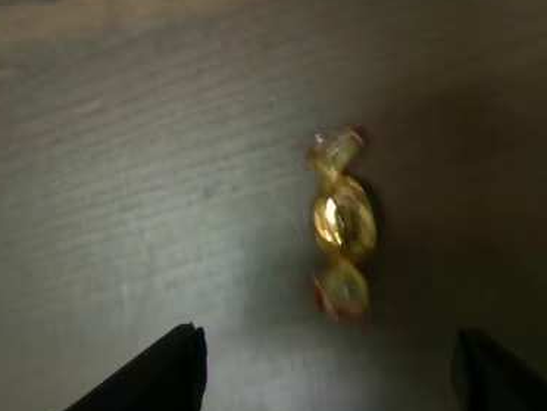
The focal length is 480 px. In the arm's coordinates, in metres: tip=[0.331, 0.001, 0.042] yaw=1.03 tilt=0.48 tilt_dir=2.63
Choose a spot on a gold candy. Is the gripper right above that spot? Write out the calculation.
Gold candy: pixel (341, 221)
Spot straight below the gripper: (340, 279)
Error right in the image ≈ 0.000 m
Error up in the image ≈ 0.017 m
Image right, in the arm's axes = (cos(yaw), sin(yaw)) = (cos(1.03), sin(1.03)) = (0.515, 0.857)
Image up, in the arm's axes = (-sin(yaw), cos(yaw)) = (-0.857, 0.515)
Move = error right × image right + error up × image up = 0.000 × (0.515, 0.857) + 0.017 × (-0.857, 0.515) = (-0.015, 0.009) m
New position = tip + move = (0.331, 0.001) + (-0.015, 0.009) = (0.316, 0.010) m
Distance to move = √((-0.015)² + 0.009²) = 0.017 m
Lined up (within 0.02 m)? 0.017 < 0.02, so yes
